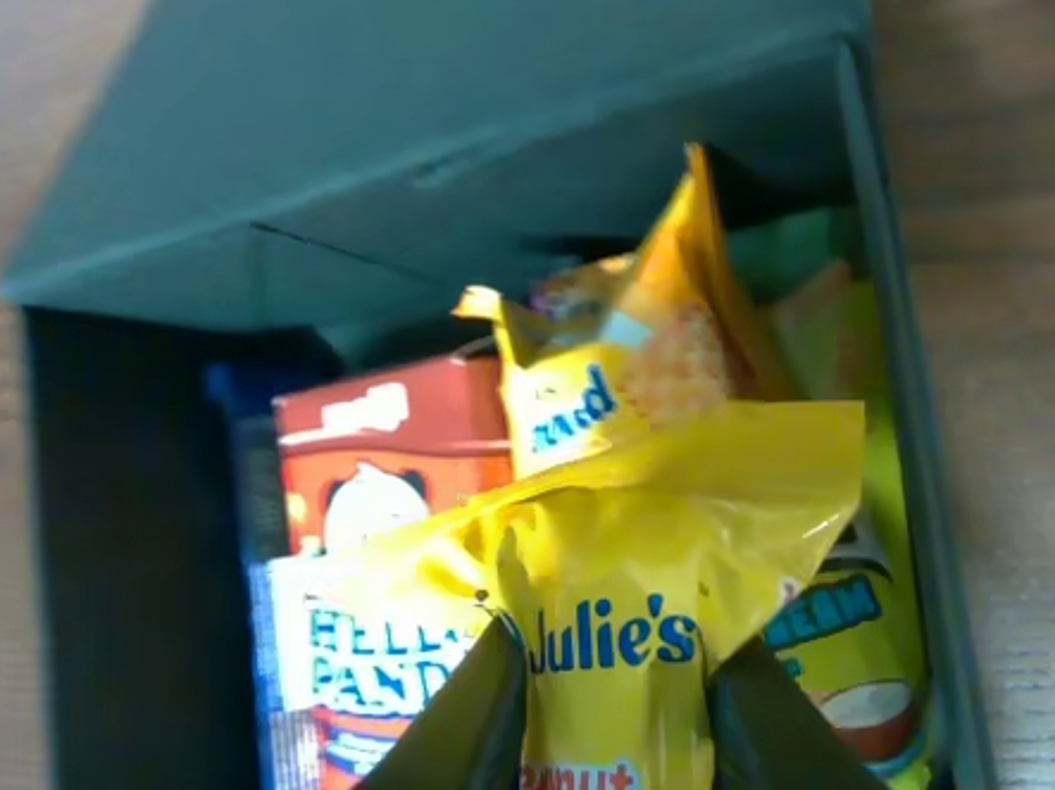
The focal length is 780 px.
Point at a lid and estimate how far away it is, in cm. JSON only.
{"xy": [365, 132], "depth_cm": 14.8}
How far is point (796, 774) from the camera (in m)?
0.061
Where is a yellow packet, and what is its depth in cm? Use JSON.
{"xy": [641, 346], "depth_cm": 13.4}
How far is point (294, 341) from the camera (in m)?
0.238
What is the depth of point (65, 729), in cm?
17.6
